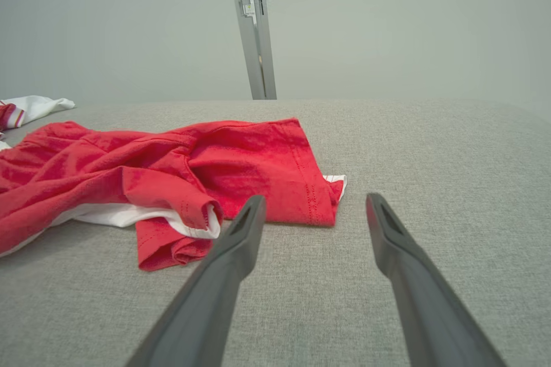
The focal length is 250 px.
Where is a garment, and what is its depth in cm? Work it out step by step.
Pixel: (173, 180)
Opposite edges: (161, 133), (162, 267)
Size in the image = √((162 − 161)² + (267 − 133)²) = 134 px
Physical size ≈ 11.0 cm
Distance = focal length × physical size ÷ size in the image = 250 × 11.0 ÷ 134 = 20.5 cm
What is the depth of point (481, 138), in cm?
31.4
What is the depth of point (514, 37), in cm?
62.2
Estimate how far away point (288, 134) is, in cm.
23.3
